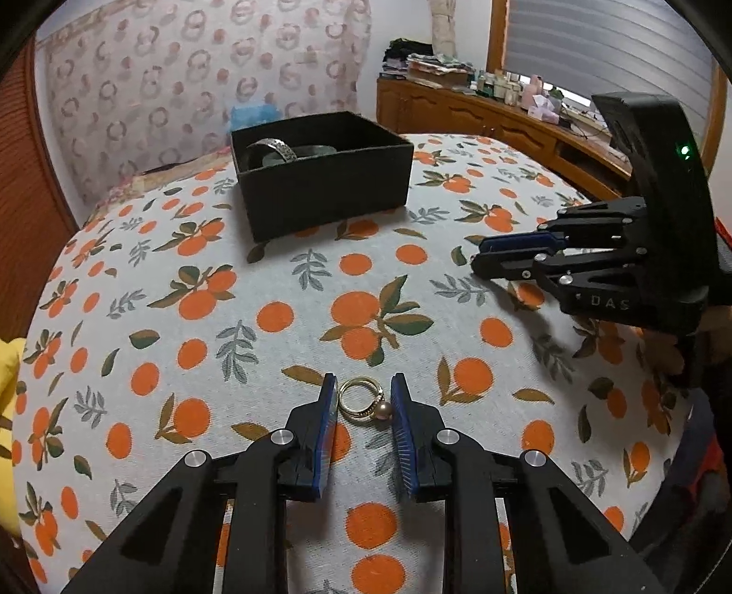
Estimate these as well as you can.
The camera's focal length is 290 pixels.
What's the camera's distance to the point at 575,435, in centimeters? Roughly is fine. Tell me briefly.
Measured from the camera, the point at 575,435 is 11 cm away.
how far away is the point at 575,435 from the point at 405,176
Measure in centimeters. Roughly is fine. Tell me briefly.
The distance separating the point at 405,176 and the point at 575,435 is roughly 21 cm.
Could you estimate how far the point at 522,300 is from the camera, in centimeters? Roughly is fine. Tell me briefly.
From the viewpoint of this photo, the point at 522,300 is 17 cm away.
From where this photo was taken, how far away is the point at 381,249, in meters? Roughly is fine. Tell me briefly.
The point at 381,249 lies at roughly 0.20 m from the camera.
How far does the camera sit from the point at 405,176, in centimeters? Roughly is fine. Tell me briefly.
The distance between the lens and the point at 405,176 is 21 cm.
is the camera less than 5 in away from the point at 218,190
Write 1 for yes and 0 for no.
0
